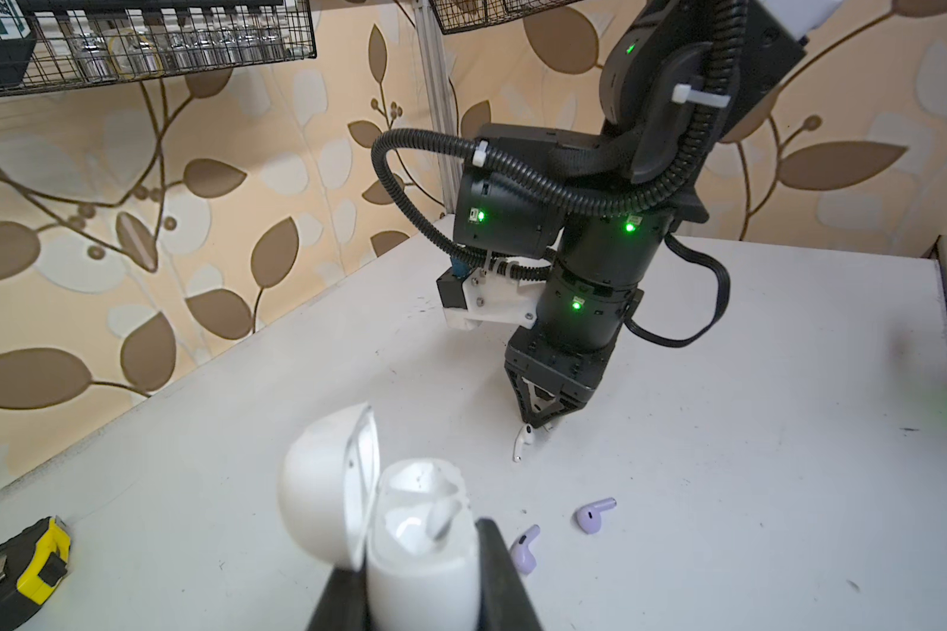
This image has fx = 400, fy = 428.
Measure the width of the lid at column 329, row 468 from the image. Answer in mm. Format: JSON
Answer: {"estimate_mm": 19}
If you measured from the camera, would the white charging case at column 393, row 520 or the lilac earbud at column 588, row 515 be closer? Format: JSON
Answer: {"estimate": "white charging case"}
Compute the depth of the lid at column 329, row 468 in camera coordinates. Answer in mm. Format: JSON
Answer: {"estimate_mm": 75}
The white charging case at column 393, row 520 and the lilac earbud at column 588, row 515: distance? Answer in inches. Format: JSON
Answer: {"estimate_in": 10.1}
